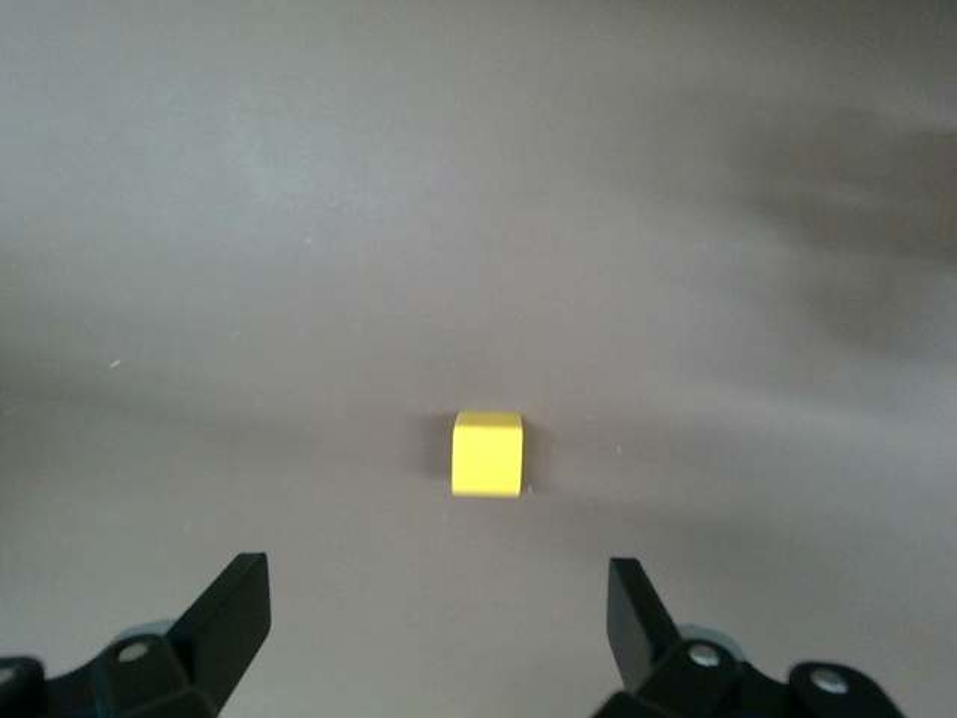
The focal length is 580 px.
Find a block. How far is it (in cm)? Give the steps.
Position in the image: (486, 437)
Endpoints: (452, 453), (522, 453)
Span in the image = 522 - 452 = 70 px
Real span: about 4.9 cm
Distance = focal length * real span / span in the image = 580 * 4.9 / 70 = 40.6 cm
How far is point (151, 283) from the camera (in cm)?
45.4
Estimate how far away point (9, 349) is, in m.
0.468
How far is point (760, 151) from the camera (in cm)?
41.6
